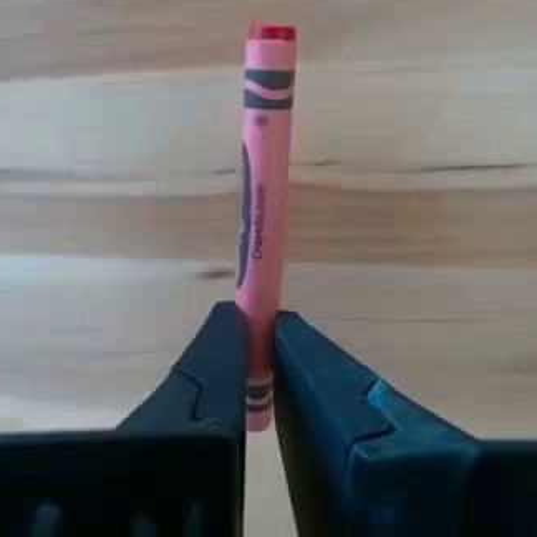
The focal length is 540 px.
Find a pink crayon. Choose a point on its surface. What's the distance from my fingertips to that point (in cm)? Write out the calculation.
Where the fingertips would meet: at (269, 330), depth ≈ 10.9 cm
Pink crayon: at (272, 40), depth ≈ 8.7 cm
Forward = object depth - fingertip depth = 8.7 - 10.9 = -2.2 cm
Right of the fingertips ≈ -0.2 cm
Down from the fingertips ≈ -5.1 cm
Distance = √(forward² + right² + down²) = √((-2.2)² + (-0.2)² + (-5.1)²) = 5.6 cm
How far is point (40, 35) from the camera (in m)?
0.123
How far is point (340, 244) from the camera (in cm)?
11.9
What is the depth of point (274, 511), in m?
0.141
